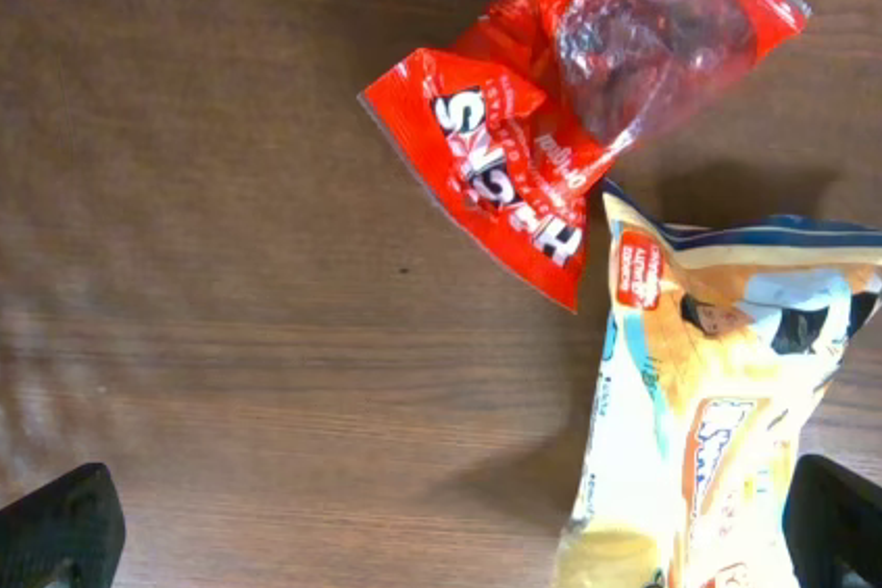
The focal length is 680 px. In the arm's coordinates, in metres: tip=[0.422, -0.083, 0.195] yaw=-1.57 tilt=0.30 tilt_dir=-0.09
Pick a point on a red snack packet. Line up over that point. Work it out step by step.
Red snack packet: at (645, 13)
Where the gripper would land: (444, 262)
Error right in the image ≈ 0.071 m
Error up in the image ≈ 0.098 m
Image right, in the arm's axes = (cos(yaw), sin(yaw)) = (cos(-1.57), sin(-1.57)) = (0.001, -1.000)
Image up, in the arm's axes = (-sin(yaw), cos(yaw)) = (1.000, 0.001)
Move = error right × image right + error up × image up = 0.071 × (0.001, -1.000) + 0.098 × (1.000, 0.001) = (0.098, -0.071) m
New position = tip + move = (0.422, -0.083) + (0.098, -0.071) = (0.520, -0.154) m
Distance to move = √(0.098² + (-0.071)²) = 0.121 m
Lined up before the move (within 0.02 m)? 0.121 ≥ 0.02, so no
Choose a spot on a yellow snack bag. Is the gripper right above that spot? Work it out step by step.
Yellow snack bag: at (745, 301)
Where the gripper would land: (444, 262)
Error right in the image ≈ 0.109 m
Error up in the image ≈ -0.004 m
Image right, in the arm's axes = (cos(yaw), sin(yaw)) = (cos(-1.57), sin(-1.57)) = (0.001, -1.000)
Image up, in the arm's axes = (-sin(yaw), cos(yaw)) = (1.000, 0.001)
Move = error right × image right + error up × image up = 0.109 × (0.001, -1.000) + (-0.004) × (1.000, 0.001) = (-0.004, -0.109) m
New position = tip + move = (0.422, -0.083) + (-0.004, -0.109) = (0.418, -0.192) m
Distance to move = √((-0.004)² + (-0.109)²) = 0.109 m
Lined up (within 0.02 m)? 0.109 ≥ 0.02, so no
